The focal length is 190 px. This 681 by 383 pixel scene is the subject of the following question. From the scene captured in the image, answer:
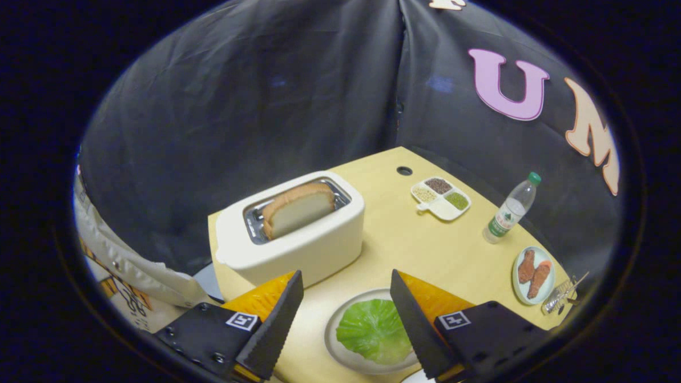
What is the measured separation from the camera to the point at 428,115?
0.633 meters

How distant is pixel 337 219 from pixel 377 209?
251 millimetres

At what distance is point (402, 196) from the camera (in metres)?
0.496

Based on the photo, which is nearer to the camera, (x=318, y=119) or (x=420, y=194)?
(x=420, y=194)

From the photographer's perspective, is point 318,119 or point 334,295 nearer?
point 334,295

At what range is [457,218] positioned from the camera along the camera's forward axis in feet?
1.376

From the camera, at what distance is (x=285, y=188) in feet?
0.928

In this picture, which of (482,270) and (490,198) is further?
(490,198)

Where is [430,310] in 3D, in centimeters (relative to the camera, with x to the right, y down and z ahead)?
(4.7, 7.2, 7.1)

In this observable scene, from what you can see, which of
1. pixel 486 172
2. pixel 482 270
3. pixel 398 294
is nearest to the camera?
pixel 398 294

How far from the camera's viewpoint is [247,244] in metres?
0.196

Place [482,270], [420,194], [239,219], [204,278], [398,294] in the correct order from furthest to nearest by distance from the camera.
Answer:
[204,278] → [420,194] → [482,270] → [239,219] → [398,294]

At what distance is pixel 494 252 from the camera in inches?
12.70

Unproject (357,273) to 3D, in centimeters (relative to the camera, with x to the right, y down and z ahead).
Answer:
(3.0, 18.1, 32.6)

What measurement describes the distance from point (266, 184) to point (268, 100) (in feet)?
1.311

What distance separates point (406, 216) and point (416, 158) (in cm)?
35.0

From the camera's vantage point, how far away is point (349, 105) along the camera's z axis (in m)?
0.694

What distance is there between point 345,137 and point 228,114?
49.5 cm

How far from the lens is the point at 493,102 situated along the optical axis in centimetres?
37.6

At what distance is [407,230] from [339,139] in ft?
1.804

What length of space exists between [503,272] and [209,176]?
101.1 cm

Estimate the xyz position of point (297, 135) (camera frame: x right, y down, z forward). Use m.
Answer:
(-0.170, -0.253, 0.695)

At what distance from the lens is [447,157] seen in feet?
2.170
